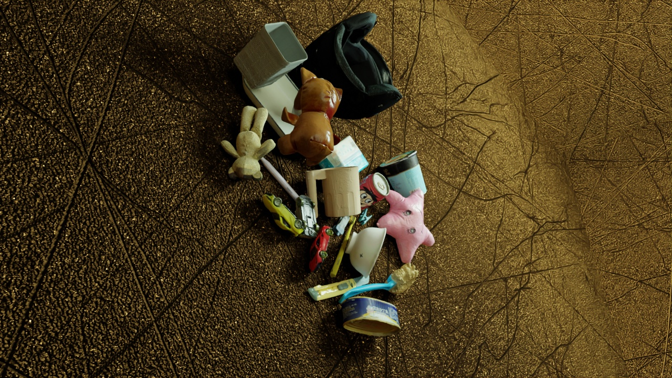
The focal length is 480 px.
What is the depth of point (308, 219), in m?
0.970
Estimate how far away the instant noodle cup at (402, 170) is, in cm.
133.7
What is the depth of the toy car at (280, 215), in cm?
93.4
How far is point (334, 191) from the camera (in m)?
1.005
